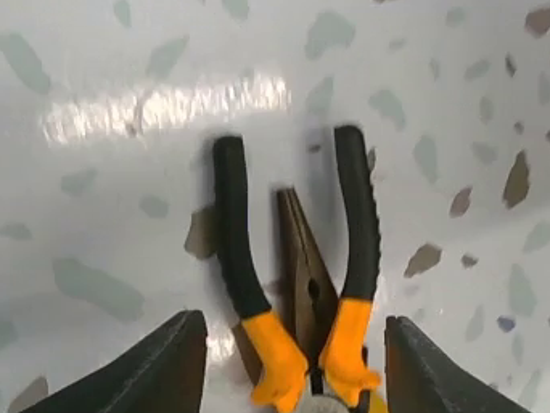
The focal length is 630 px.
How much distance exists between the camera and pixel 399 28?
237 mm

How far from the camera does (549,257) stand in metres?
0.279

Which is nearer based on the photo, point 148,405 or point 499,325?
point 148,405

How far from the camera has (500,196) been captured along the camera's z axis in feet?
0.867

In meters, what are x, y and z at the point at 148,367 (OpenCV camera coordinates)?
(-0.021, 0.027, 0.108)

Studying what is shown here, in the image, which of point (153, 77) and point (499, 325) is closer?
point (153, 77)

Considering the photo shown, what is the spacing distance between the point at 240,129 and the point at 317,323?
0.239 feet

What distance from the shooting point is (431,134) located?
0.247m

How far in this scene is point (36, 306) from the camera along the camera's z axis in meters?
0.195

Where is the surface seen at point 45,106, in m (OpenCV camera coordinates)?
(-0.067, -0.029, 0.192)

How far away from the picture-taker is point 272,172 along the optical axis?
22.2cm

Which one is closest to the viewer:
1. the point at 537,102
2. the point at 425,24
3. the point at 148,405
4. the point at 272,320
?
the point at 148,405

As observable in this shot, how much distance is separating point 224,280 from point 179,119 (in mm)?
56

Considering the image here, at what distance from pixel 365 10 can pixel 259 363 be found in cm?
13.5

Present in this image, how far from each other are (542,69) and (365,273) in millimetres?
132

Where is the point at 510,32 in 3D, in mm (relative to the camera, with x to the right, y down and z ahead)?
(100, -73, 259)

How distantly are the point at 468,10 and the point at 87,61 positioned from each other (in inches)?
5.88

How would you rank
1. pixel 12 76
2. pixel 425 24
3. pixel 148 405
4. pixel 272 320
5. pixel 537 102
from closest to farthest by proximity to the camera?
pixel 148 405
pixel 12 76
pixel 272 320
pixel 425 24
pixel 537 102

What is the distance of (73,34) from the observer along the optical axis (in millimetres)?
193

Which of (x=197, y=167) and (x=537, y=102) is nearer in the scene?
(x=197, y=167)

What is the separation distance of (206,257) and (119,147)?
0.046 m

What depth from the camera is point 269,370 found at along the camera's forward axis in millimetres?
210

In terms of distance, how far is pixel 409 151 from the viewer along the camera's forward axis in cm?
24.4
